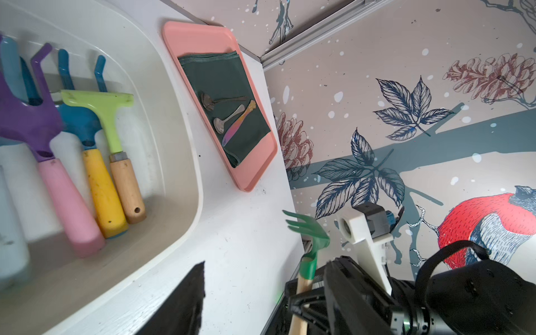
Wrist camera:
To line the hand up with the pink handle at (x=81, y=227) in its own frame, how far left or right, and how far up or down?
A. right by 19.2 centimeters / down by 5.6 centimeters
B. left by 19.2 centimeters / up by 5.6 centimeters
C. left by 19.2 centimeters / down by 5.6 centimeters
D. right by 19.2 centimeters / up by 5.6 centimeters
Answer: C
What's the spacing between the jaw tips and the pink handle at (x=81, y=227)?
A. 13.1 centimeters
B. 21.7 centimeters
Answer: B
